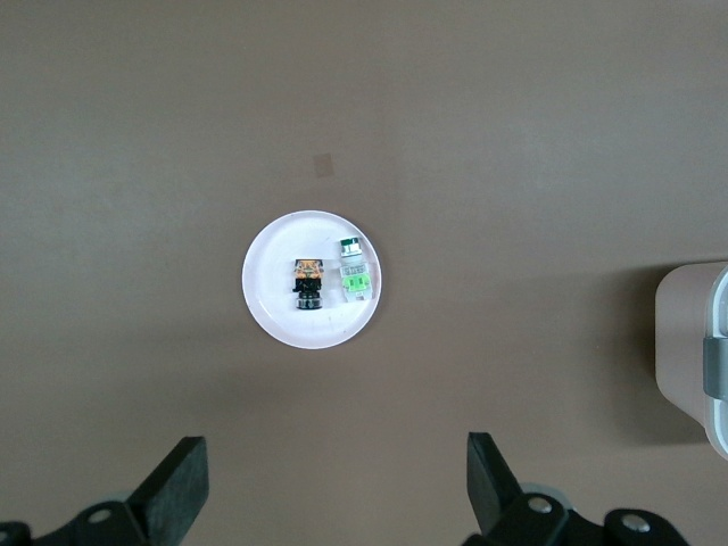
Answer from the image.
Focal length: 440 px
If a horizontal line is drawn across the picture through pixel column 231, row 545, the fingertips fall above it.
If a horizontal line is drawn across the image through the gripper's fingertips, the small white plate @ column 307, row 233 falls above it.
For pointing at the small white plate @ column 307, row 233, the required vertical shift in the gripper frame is up.
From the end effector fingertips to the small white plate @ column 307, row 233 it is 450 millimeters.
